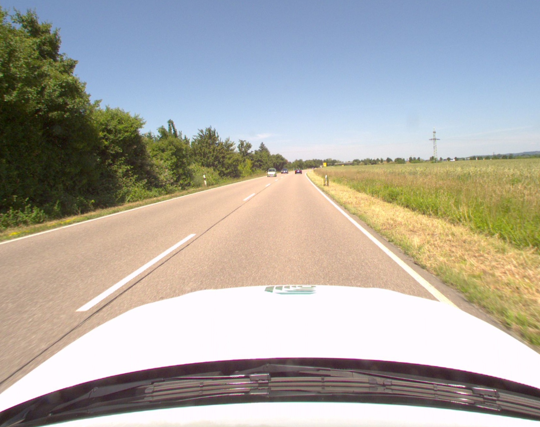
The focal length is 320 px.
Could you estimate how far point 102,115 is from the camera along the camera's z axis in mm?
18511

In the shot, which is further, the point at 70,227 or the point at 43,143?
the point at 43,143

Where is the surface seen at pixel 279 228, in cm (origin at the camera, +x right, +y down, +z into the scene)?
(27, 35, 807)

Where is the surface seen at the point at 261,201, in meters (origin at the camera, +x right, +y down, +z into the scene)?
(-0.36, -0.57, 14.59)

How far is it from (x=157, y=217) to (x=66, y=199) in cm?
487

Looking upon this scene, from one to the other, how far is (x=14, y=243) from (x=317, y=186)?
20429mm

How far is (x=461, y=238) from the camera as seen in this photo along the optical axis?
6344 millimetres

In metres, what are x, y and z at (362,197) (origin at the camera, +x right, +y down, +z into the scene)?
(4.58, -0.79, 15.29)

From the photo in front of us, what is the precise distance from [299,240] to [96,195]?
13545 mm

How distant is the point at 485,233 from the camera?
6.55 m

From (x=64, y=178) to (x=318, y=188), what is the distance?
1517 cm

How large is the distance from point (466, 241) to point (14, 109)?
13.9 meters

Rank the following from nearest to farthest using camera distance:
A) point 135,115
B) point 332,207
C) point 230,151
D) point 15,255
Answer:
point 15,255 < point 332,207 < point 135,115 < point 230,151

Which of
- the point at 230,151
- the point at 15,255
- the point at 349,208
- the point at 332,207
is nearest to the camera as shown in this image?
the point at 15,255

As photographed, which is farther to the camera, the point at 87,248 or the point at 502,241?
the point at 87,248

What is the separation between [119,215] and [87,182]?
6.37m

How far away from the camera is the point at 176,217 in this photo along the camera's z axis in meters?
10.5

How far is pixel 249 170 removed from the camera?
69197 mm

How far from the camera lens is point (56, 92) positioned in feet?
37.1

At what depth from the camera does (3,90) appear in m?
10.1

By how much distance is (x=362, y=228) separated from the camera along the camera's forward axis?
25.9 ft

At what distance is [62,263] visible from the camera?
5.65m

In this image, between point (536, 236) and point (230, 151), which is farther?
point (230, 151)
